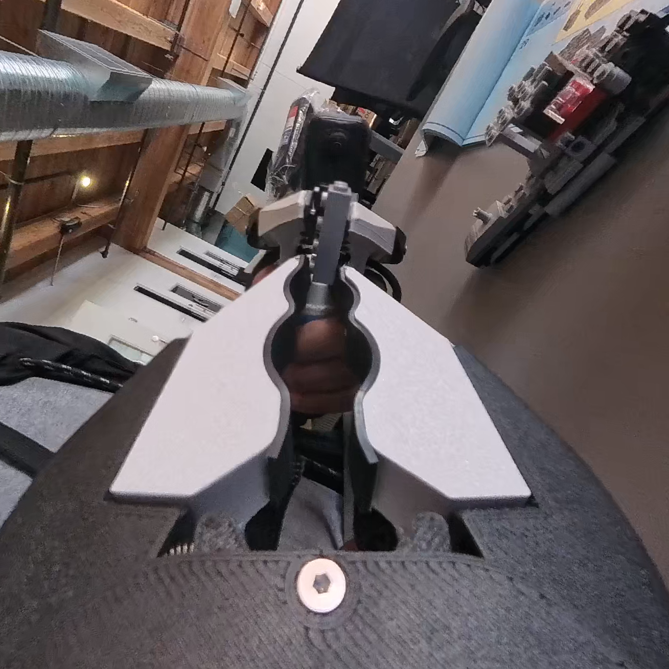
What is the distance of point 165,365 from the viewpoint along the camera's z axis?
0.09 meters

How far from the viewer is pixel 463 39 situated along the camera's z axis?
35.10 inches

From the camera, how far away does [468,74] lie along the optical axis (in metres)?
0.34

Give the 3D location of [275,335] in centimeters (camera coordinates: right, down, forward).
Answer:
(-1.4, 0.0, 9.9)

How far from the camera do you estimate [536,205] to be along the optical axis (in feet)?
0.66

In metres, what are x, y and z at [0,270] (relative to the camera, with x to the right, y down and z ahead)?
(-2.947, -0.590, 3.516)

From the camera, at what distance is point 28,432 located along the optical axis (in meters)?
0.22

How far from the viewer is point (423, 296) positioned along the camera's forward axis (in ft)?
1.00

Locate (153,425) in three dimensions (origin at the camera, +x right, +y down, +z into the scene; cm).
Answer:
(-3.3, 1.6, 7.6)

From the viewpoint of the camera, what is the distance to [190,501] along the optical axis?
65mm

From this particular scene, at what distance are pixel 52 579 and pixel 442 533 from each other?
53 mm

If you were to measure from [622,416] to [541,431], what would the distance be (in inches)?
2.81

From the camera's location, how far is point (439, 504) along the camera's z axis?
0.07 metres

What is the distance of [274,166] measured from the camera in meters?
1.79

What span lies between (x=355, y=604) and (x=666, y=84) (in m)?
0.21
